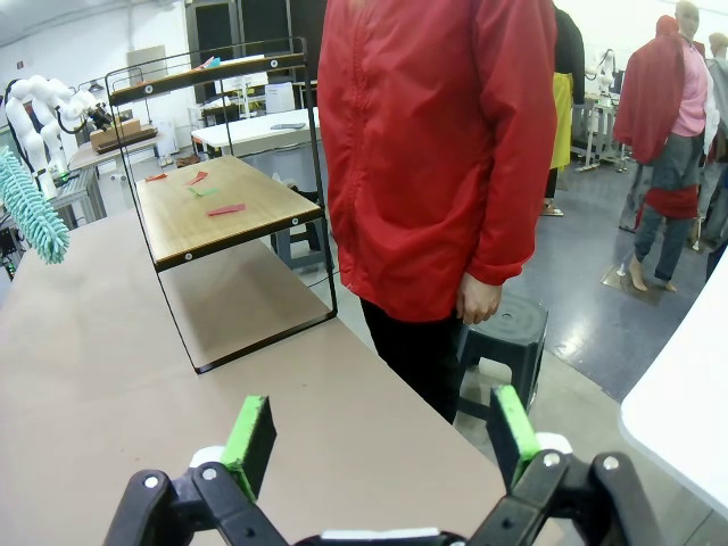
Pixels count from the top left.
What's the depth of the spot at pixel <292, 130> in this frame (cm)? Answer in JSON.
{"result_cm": 183}

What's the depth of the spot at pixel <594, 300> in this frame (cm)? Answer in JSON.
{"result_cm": 198}

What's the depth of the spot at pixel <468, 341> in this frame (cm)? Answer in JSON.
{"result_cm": 124}

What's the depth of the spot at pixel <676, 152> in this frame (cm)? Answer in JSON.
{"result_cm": 156}

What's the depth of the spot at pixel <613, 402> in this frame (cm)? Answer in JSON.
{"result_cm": 140}

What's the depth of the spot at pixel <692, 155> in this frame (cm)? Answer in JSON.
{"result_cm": 154}

